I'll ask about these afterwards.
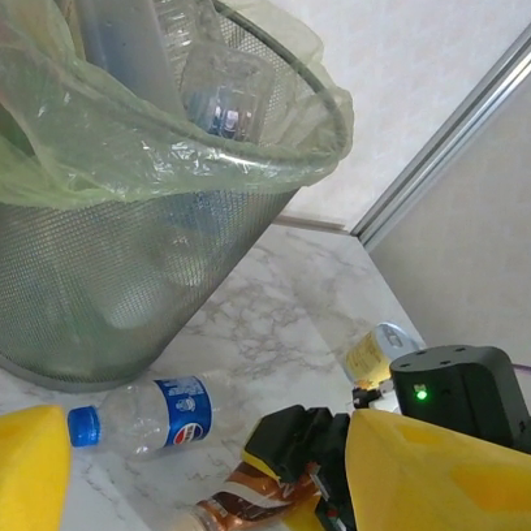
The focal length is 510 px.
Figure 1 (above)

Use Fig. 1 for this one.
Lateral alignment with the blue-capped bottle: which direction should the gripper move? left
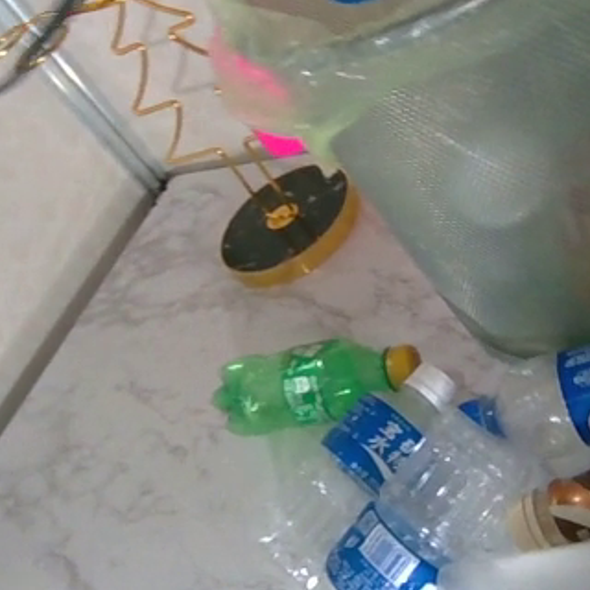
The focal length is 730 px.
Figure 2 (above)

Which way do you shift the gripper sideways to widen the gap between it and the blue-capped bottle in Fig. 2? left
